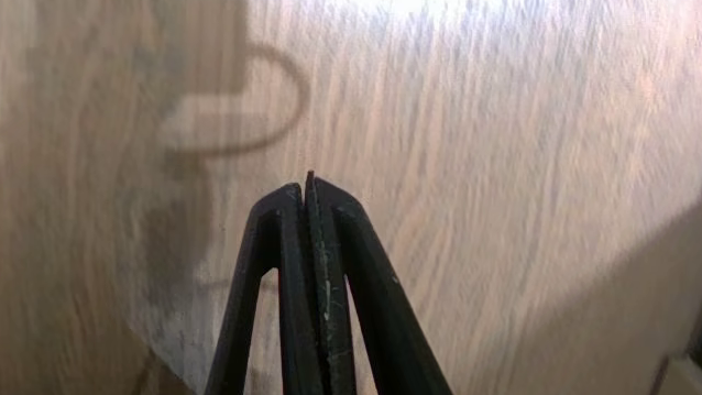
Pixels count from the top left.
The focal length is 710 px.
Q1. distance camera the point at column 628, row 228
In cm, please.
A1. 51.6 centimetres

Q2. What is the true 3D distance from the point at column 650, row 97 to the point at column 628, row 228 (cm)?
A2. 9.1 centimetres

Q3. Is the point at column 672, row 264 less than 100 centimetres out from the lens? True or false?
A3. true

